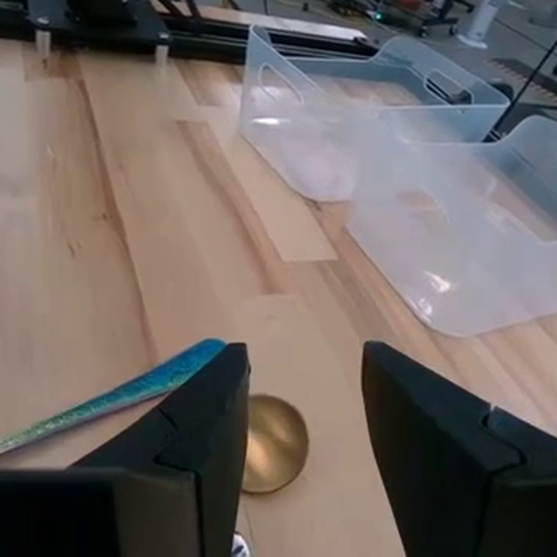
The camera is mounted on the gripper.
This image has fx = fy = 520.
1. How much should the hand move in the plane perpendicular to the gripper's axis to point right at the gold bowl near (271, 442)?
left by 8 millimetres and down by 87 millimetres
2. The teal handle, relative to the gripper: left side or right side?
left
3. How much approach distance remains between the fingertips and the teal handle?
89 millimetres
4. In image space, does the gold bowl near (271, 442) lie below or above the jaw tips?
below
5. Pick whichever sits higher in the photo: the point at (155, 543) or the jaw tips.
the jaw tips
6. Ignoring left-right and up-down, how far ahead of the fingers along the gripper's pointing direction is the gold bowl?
81 millimetres
